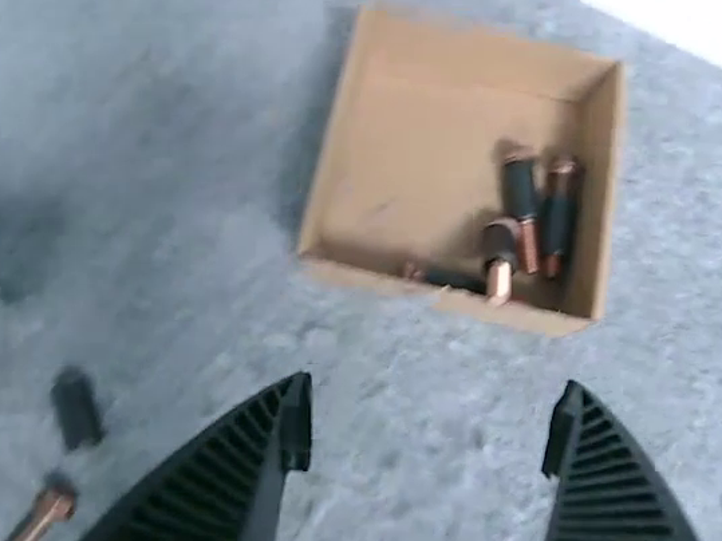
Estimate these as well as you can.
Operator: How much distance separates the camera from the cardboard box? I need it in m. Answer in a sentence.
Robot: It's roughly 0.367 meters from the lens.
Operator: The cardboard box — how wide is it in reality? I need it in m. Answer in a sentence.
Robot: It measures about 0.151 meters.
